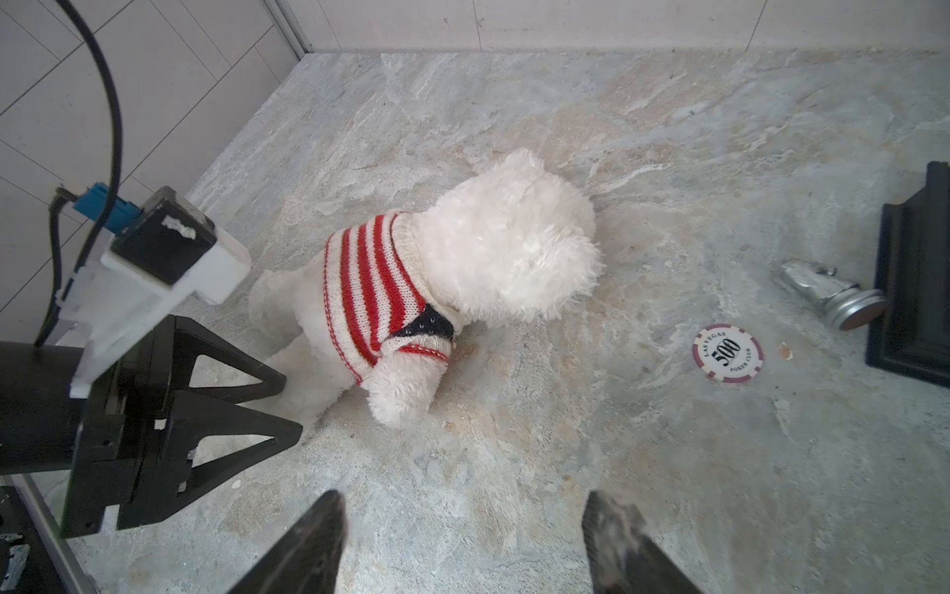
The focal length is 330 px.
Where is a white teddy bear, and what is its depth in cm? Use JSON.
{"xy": [496, 256], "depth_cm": 20.8}
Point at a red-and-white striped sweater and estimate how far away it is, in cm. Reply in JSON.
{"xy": [384, 312], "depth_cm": 22.9}
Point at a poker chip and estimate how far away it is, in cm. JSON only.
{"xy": [727, 351], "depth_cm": 23.3}
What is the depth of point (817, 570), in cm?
18.1
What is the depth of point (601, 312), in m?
0.272
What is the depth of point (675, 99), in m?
0.341
